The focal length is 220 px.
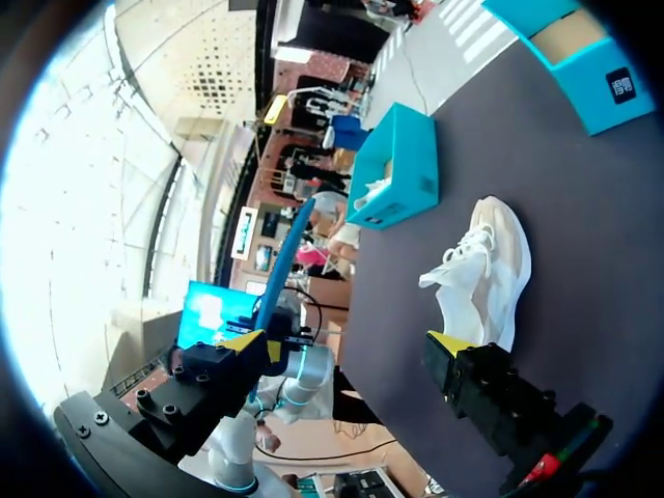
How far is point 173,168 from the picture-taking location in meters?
4.715

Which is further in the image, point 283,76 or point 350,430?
point 283,76

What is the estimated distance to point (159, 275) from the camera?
183.89 inches

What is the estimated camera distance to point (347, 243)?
224.4 centimetres

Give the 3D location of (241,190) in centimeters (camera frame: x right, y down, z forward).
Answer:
(-357.9, -221.1, 661.0)

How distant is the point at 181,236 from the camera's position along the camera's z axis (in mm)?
5038

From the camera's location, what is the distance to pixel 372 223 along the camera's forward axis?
2.512ft

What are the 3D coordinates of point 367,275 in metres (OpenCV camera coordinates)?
(0.087, 0.082, 0.882)

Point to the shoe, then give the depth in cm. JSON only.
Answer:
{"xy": [482, 270], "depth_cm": 24.4}

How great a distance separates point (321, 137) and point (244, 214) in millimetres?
3555

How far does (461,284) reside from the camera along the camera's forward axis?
229 millimetres

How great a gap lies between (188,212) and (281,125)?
3978mm

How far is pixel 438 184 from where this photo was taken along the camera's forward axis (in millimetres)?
510

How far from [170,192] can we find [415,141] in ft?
23.213

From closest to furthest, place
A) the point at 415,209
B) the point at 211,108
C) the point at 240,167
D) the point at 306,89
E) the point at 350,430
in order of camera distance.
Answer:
1. the point at 415,209
2. the point at 350,430
3. the point at 306,89
4. the point at 211,108
5. the point at 240,167

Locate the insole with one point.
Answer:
(285, 265)

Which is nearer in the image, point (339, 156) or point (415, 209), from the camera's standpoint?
point (415, 209)

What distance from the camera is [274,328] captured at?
1.024ft

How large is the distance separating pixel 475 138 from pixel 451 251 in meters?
0.304
